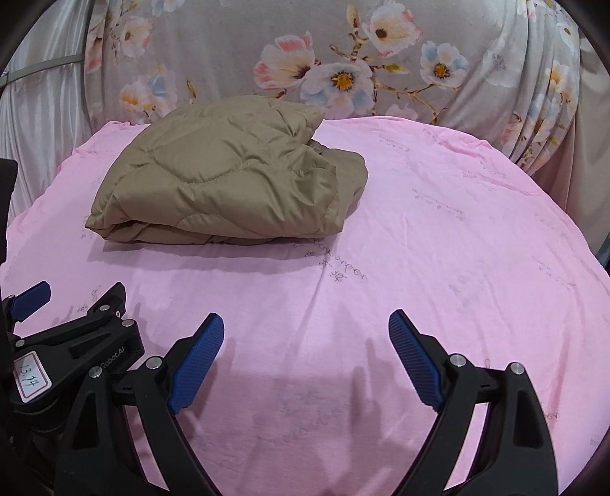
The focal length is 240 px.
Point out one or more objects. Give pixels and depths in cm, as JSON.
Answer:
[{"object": "pink sheet", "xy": [457, 248], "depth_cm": 22.8}]

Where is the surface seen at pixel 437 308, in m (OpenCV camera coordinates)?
(0.109, 0.051, 0.168)

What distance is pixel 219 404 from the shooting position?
0.362 ft

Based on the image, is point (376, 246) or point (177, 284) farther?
point (376, 246)

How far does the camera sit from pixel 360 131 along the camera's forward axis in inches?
22.13

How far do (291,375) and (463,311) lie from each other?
0.491ft

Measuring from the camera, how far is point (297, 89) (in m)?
0.583

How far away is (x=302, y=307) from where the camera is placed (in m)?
0.171

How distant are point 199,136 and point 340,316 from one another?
209mm

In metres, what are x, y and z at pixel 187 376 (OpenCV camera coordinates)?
(-0.044, 0.049, 0.071)

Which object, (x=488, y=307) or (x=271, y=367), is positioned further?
(x=488, y=307)

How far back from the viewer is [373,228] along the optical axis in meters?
0.252

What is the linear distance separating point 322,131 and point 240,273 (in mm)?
462

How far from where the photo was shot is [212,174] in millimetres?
173

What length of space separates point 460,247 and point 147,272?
13.15 inches

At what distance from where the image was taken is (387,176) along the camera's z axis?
372 mm

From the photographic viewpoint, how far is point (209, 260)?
0.672 feet

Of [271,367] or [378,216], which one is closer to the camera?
[271,367]
